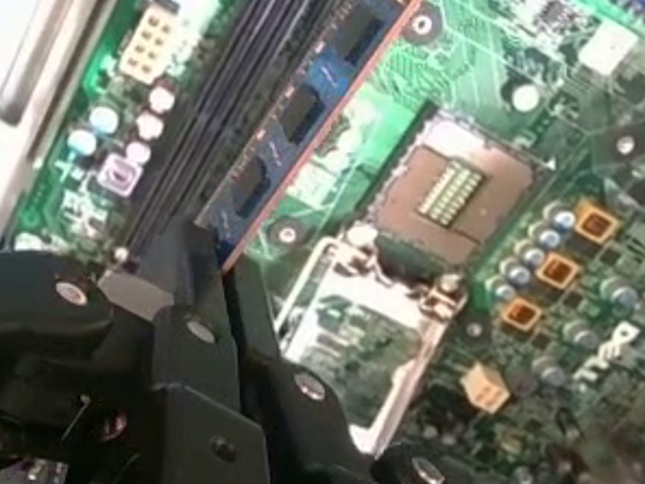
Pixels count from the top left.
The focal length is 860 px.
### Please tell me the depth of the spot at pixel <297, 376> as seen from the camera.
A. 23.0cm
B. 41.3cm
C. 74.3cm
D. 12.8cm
D.

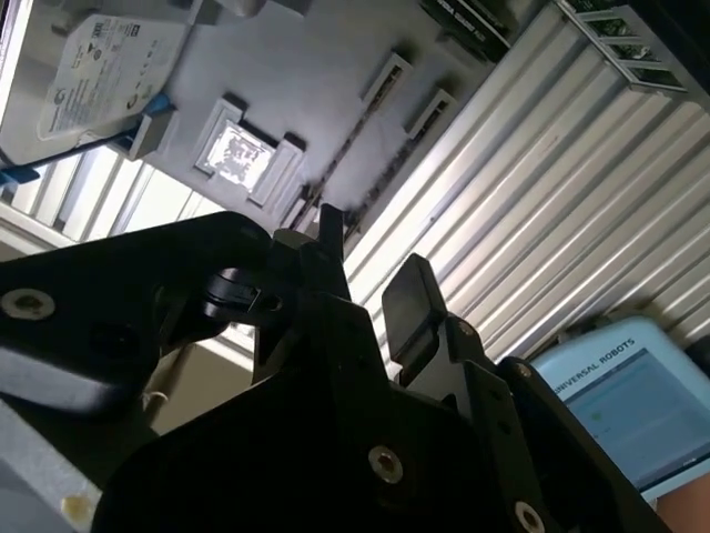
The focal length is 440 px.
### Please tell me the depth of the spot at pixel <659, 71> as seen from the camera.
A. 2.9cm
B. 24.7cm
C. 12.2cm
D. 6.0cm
B.

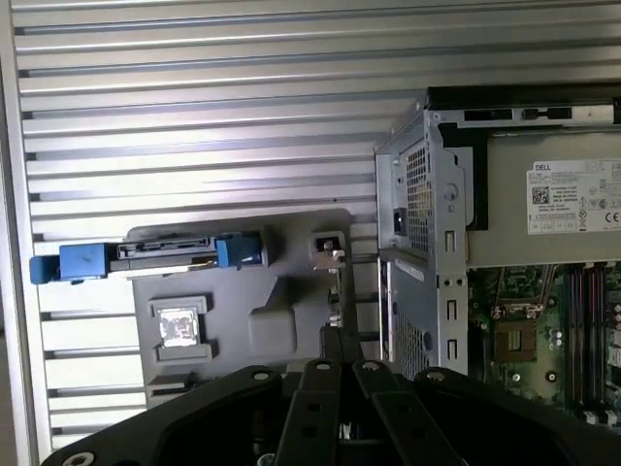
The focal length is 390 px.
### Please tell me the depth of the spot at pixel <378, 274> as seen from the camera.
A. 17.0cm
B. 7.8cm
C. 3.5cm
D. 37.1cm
D.

